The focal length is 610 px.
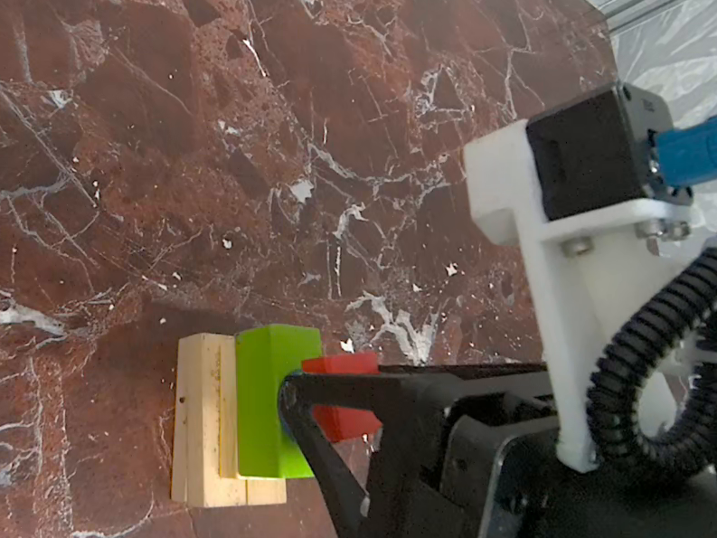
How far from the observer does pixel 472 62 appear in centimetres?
63.0

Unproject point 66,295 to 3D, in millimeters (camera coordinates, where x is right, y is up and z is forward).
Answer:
(-141, -13, 273)

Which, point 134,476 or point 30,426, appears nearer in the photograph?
point 30,426

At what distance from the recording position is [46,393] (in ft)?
0.840

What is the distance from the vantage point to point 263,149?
39.6cm

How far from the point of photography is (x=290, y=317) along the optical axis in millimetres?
382

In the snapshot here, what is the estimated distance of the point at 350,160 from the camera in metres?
0.459

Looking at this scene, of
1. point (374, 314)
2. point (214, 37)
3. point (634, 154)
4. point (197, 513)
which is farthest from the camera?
point (374, 314)

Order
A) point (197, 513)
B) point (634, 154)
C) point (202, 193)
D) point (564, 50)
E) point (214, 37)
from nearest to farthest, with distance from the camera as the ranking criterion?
point (634, 154) < point (197, 513) < point (202, 193) < point (214, 37) < point (564, 50)

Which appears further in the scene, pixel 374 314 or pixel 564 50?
pixel 564 50

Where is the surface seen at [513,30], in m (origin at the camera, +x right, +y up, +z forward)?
(0.153, 0.239, 0.708)

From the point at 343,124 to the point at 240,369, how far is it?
0.233 m

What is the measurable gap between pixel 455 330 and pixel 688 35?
0.613 m

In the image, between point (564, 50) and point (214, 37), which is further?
point (564, 50)

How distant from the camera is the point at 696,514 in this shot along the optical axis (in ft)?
0.560

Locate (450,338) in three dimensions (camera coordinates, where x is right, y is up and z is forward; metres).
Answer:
(0.062, -0.047, 0.499)

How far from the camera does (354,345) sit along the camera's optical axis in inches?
16.52

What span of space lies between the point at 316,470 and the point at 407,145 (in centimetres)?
33.3

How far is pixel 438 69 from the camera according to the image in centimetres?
58.1

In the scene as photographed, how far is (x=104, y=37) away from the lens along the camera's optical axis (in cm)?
31.8

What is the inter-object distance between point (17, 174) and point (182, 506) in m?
0.175

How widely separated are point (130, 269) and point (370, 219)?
0.204 meters

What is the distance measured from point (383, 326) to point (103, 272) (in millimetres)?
213
